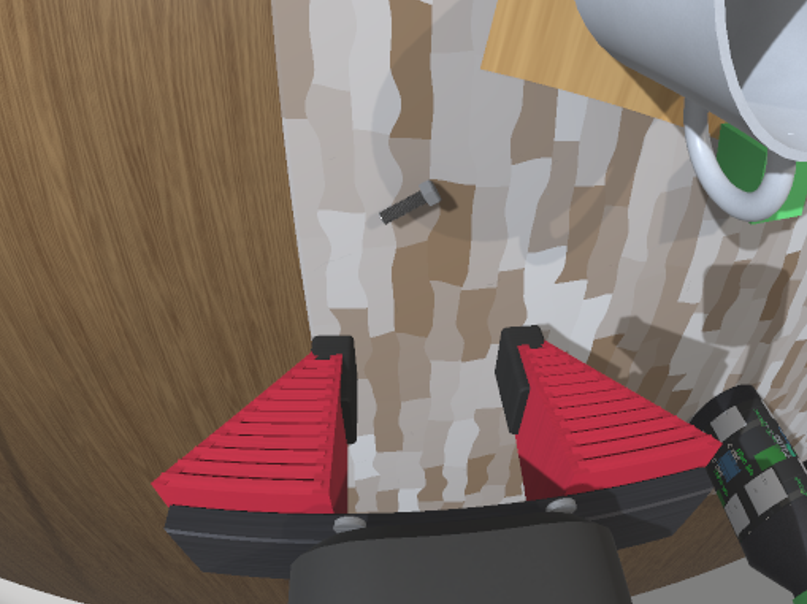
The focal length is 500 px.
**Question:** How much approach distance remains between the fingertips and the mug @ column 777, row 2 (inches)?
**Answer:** 2.8 inches

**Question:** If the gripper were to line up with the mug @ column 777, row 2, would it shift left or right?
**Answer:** right

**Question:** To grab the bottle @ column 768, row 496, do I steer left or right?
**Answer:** right

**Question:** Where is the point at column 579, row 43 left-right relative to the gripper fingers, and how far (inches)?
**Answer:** 2.5 inches right

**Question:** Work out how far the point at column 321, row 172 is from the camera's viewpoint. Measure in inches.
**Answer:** 7.5 inches

